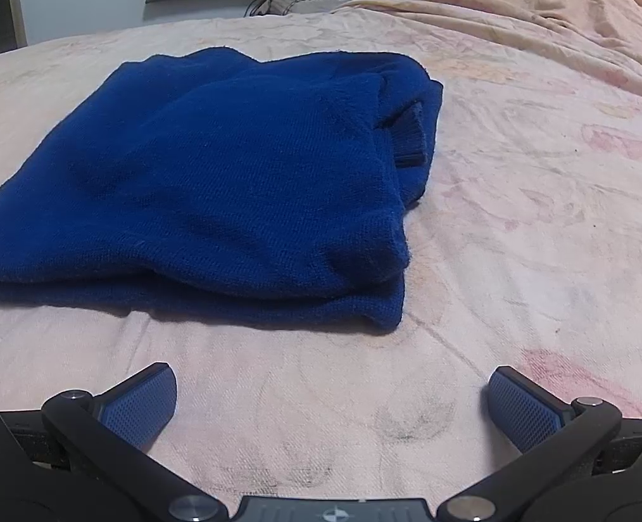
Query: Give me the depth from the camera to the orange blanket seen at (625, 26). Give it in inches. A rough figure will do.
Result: Looking through the camera, the orange blanket seen at (625, 26) is about 19 inches away.
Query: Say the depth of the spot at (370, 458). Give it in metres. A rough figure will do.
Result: The spot at (370, 458) sits 0.13 metres from the camera.
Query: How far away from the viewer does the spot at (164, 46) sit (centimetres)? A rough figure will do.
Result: The range from the camera to the spot at (164, 46) is 46 centimetres.
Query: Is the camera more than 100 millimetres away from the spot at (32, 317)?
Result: yes
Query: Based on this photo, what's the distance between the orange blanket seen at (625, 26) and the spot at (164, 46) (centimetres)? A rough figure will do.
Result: Between the orange blanket seen at (625, 26) and the spot at (164, 46), the distance is 60 centimetres.
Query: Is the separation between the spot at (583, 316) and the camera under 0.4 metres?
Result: yes
